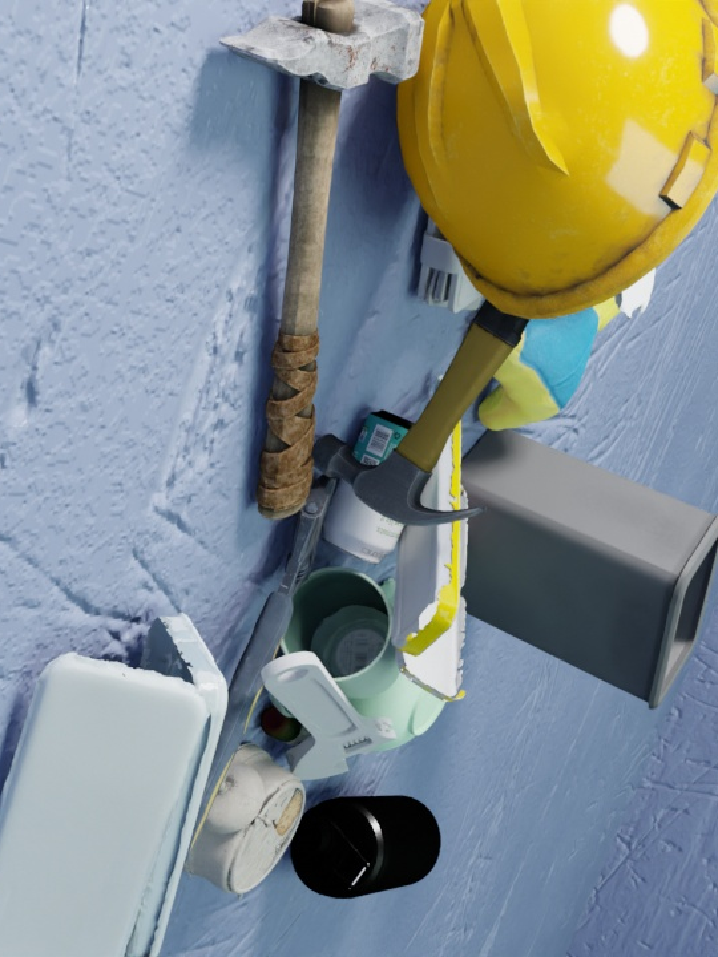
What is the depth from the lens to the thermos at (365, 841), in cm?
110.3
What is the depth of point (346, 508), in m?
0.836
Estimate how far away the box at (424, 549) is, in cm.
88.1
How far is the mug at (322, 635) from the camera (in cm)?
89.2
